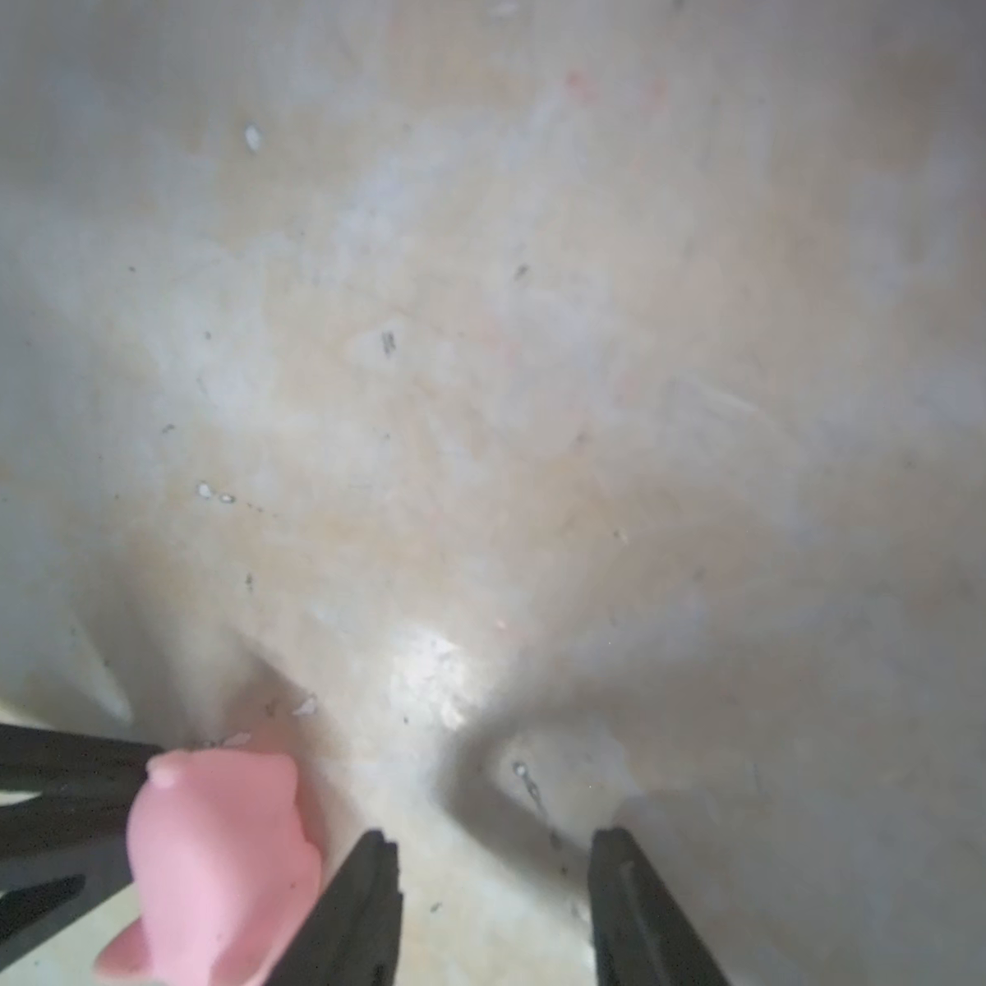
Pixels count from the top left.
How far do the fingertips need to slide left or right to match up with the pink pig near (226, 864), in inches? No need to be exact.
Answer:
2in left.
